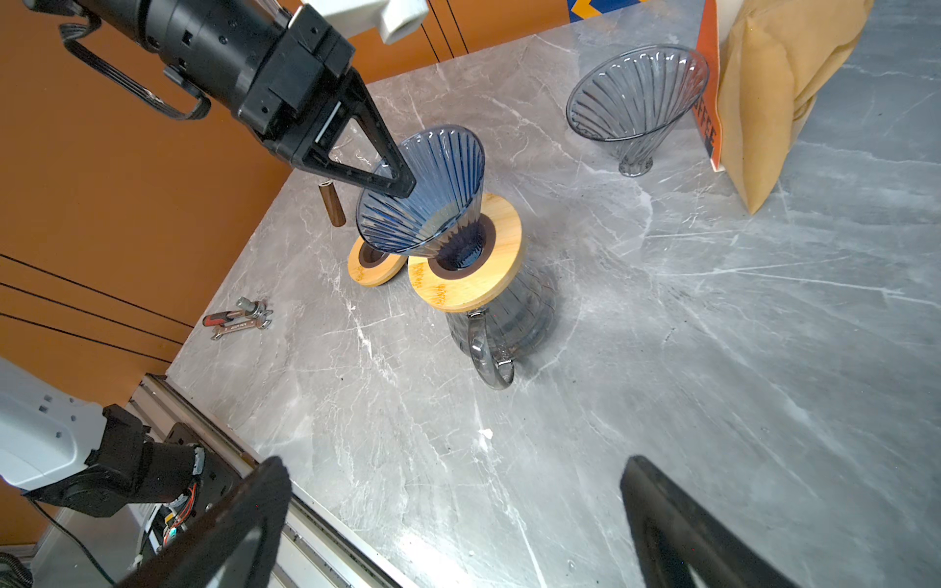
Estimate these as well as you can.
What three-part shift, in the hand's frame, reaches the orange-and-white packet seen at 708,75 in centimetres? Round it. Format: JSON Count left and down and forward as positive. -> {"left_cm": -20, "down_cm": -11, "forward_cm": 24}
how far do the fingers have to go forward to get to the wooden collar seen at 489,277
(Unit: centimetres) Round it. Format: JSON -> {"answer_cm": 15}
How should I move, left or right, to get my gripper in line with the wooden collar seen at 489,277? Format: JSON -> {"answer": "right"}
